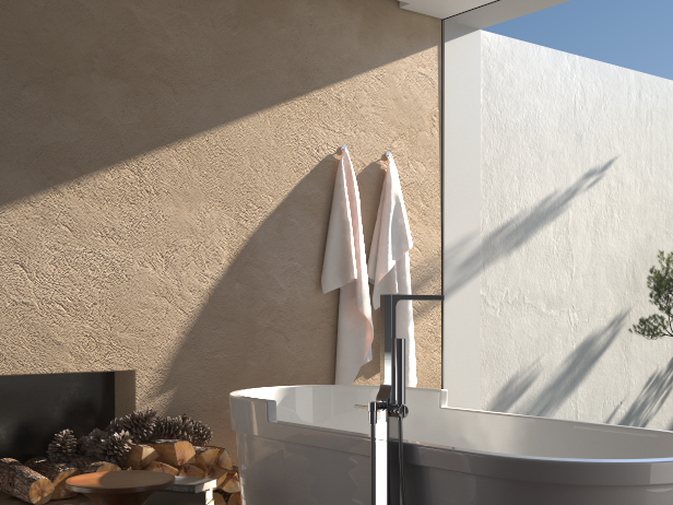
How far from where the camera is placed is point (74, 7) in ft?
16.3

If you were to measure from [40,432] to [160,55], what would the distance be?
2078 mm

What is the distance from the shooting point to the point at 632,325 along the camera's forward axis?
25.2 feet

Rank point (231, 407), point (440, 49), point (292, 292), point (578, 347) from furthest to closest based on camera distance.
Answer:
point (578, 347), point (440, 49), point (292, 292), point (231, 407)

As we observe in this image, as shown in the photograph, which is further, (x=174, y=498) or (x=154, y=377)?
(x=154, y=377)

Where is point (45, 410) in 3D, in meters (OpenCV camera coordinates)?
(-1.51, 0.82, 4.99)

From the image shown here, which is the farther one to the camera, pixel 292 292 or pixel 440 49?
pixel 440 49

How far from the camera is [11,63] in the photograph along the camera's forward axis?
4.76 metres

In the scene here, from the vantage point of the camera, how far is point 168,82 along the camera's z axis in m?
5.27

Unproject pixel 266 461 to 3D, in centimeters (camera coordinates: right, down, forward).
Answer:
(-26, 77, 353)

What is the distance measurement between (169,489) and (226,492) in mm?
942

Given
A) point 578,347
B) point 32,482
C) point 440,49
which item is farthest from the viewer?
point 578,347

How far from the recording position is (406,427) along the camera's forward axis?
13.6 ft

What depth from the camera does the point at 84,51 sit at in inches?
196

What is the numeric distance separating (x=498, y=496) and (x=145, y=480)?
55.6 inches

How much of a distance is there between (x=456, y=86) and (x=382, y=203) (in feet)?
3.51

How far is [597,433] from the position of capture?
336 cm

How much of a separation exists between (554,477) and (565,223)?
4.92m

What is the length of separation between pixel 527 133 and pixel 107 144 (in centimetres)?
324

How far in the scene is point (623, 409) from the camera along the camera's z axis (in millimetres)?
7567

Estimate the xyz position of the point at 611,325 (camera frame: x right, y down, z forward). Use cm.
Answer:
(216, 57, 752)

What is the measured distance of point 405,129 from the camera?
6.29 m

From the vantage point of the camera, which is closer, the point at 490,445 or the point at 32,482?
the point at 490,445
